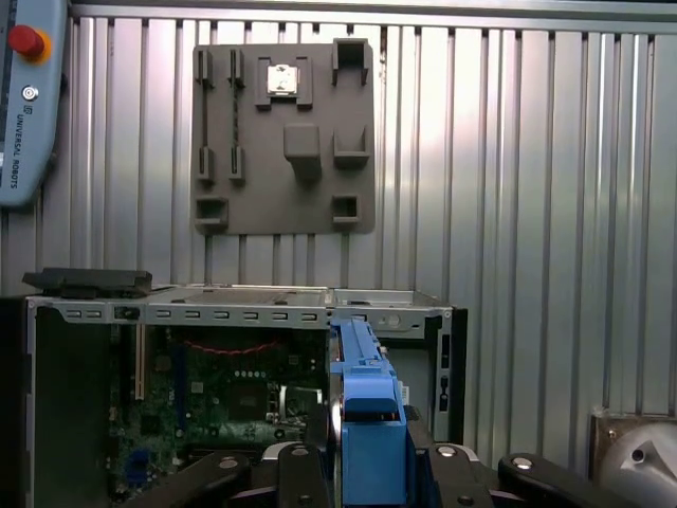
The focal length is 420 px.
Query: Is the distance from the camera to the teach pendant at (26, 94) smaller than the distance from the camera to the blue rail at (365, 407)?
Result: no
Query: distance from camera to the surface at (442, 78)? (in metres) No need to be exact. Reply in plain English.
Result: Roughly 0.49 metres.
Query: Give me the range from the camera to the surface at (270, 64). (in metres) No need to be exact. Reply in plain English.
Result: 0.47 metres or so.
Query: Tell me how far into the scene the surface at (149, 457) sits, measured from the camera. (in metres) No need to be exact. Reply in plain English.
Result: Around 0.47 metres.
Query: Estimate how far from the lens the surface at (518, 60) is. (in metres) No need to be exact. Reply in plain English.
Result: I'd say 0.49 metres.
